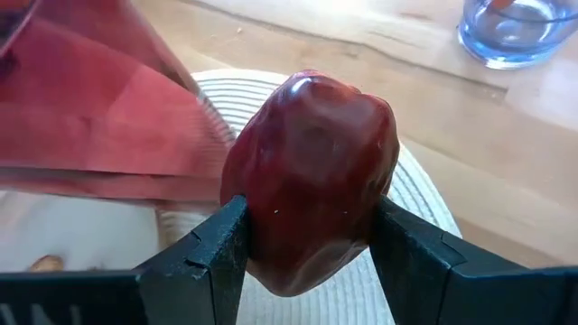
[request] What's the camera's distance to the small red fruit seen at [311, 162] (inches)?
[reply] 3.3 inches
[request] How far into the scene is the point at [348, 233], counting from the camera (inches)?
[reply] 3.6 inches
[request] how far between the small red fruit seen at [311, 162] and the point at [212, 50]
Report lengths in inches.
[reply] 8.7 inches
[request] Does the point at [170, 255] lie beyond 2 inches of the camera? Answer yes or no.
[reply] yes
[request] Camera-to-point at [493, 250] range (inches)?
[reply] 6.2 inches
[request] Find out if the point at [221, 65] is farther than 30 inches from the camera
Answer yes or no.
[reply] no
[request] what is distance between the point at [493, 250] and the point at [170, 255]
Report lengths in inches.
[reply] 6.7 inches
